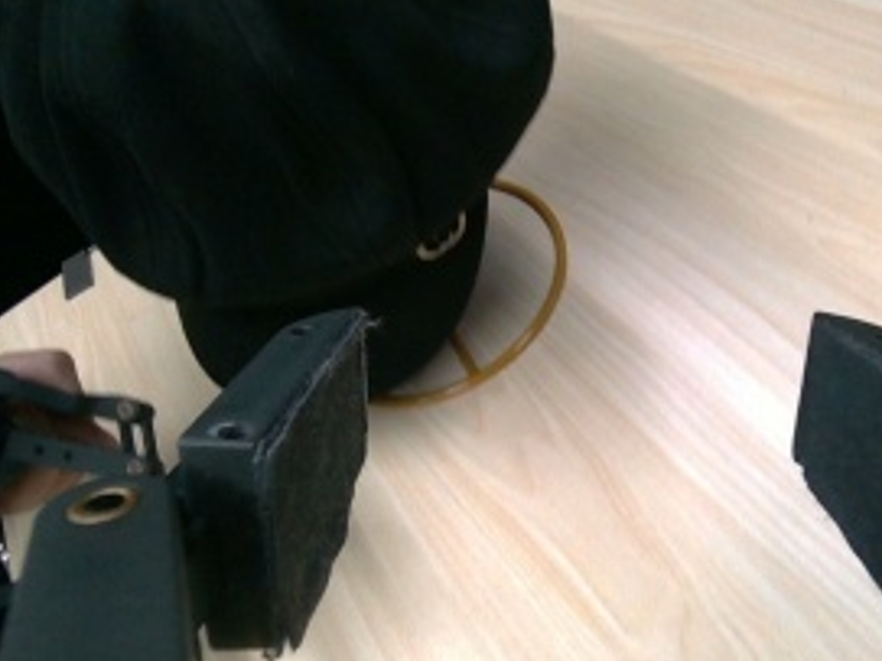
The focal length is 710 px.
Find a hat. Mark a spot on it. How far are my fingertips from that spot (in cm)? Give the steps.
Where the fingertips would meet: at (569, 343), depth ≈ 11.2 cm
Hat: at (271, 70), depth ≈ 20.8 cm
Ahead = object depth − fingertip depth = 20.8 − 11.2 = 9.6 cm
Right of the fingertips ≈ -8.0 cm
Down from the fingertips ≈ -7.5 cm
Total distance = √(ahead² + right² + down²) = √(9.6² + (-8.0)² + (-7.5)²) = 14.6 cm
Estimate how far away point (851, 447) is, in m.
0.088
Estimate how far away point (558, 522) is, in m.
0.299
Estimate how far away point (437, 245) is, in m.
0.277
